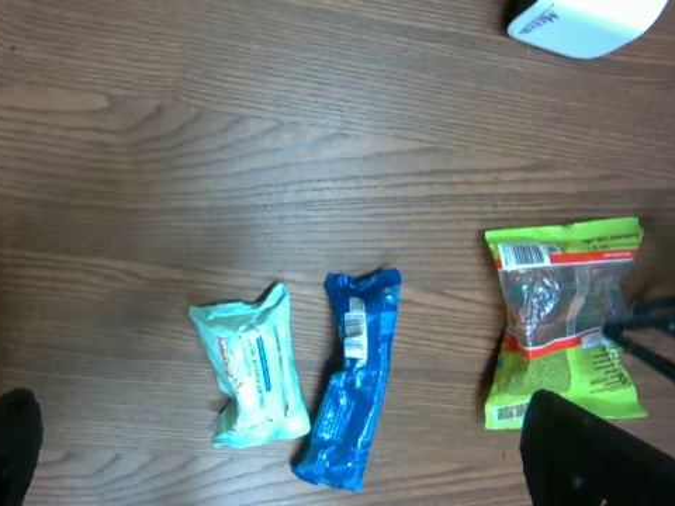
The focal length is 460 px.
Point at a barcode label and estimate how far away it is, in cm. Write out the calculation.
Location: (521, 255)
Edge pixels: (501, 256), (549, 256)
Apparent size = 549 − 501 = 48 px
True size ≈ 4.3 cm
Distance = focal length × true size ÷ apparent size = 460 × 4.3 ÷ 48 = 41.2 cm
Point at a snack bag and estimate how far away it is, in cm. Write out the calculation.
Location: (242, 329)
Edge pixels: (239, 303), (265, 442)
Apparent size = √((265 − 239)² + (442 − 303)²) = 141 px
True size ≈ 11.4 cm
Distance = focal length × true size ÷ apparent size = 460 × 11.4 ÷ 141 = 37.2 cm
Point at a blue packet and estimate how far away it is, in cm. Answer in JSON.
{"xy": [364, 295], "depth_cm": 36.4}
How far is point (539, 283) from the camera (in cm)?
38.5
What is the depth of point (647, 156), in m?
0.41
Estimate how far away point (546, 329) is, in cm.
38.7
